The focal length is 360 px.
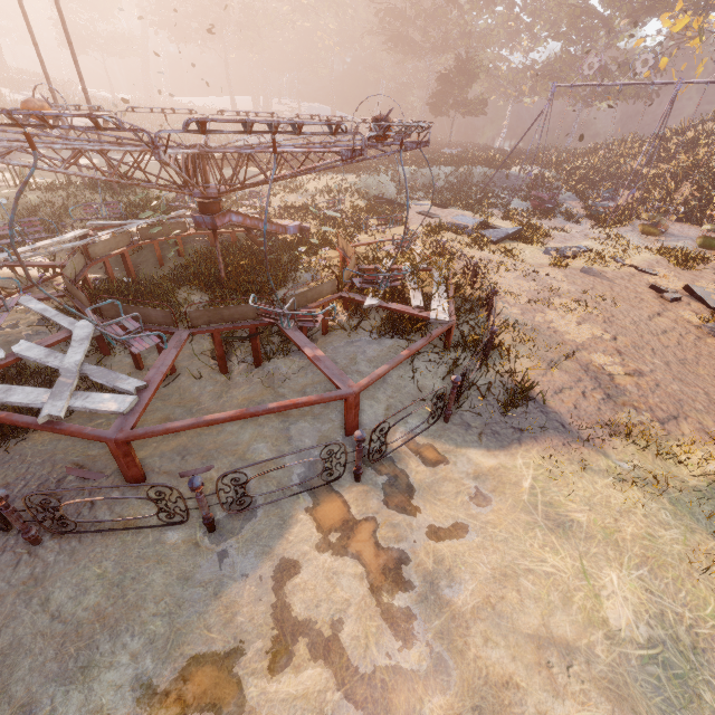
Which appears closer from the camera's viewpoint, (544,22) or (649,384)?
(649,384)

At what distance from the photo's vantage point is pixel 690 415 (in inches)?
253

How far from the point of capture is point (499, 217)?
64.2 feet

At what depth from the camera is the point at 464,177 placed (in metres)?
29.1

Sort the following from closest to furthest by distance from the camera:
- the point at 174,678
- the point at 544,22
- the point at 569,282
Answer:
the point at 174,678
the point at 569,282
the point at 544,22

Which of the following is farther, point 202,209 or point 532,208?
point 532,208

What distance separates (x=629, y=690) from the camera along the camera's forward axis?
325 cm

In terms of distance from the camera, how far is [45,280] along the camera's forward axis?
10.7 meters

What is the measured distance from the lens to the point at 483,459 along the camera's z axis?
555cm

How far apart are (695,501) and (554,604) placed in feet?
8.80

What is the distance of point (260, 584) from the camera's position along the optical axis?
158 inches

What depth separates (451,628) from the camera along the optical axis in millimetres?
3703

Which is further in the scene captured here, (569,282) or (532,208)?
(532,208)

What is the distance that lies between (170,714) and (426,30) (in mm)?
61657

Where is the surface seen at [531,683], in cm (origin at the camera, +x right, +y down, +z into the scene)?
(160, 300, 329)

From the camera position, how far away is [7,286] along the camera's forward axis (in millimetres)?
10453

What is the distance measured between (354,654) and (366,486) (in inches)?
75.1

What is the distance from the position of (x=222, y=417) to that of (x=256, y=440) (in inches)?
40.8

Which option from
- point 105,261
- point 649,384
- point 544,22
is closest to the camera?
point 649,384

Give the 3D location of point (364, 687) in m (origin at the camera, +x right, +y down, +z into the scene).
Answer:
(0.07, 3.08, 3.34)

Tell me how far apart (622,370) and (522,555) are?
5.08 metres

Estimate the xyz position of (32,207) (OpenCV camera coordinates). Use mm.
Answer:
(-13724, -6354, 15117)

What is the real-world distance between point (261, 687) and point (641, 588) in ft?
13.5
